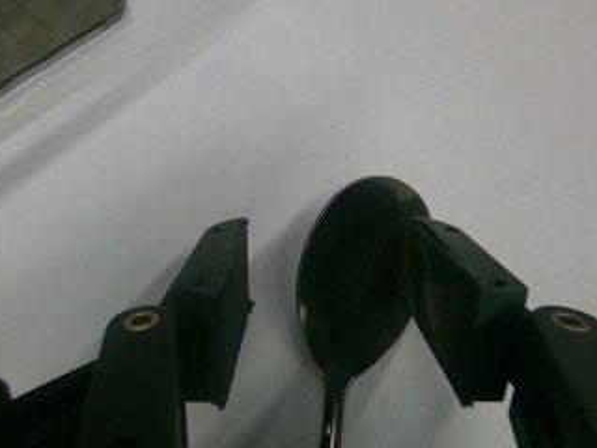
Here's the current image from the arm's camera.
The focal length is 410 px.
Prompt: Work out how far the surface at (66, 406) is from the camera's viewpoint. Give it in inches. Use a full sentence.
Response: Judging by eye, the surface at (66, 406) is 2.4in from the camera.

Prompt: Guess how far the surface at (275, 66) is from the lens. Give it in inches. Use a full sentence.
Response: The distance between the lens and the surface at (275, 66) is 5.8in.

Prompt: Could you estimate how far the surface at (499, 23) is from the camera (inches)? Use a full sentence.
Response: The range from the camera to the surface at (499, 23) is 6.7in.

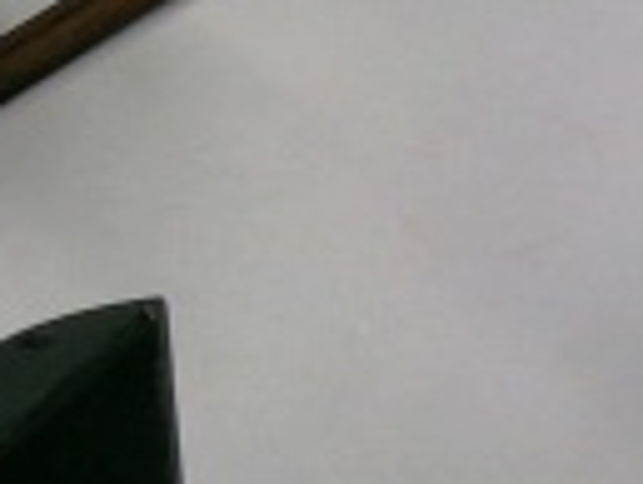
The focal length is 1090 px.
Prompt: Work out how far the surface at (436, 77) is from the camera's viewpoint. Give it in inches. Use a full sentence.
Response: Judging by eye, the surface at (436, 77) is 8.9in from the camera.

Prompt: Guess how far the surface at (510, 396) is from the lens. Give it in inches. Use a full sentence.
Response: The distance between the lens and the surface at (510, 396) is 6.6in.

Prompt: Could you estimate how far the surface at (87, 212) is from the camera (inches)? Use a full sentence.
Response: The range from the camera to the surface at (87, 212) is 8.9in.

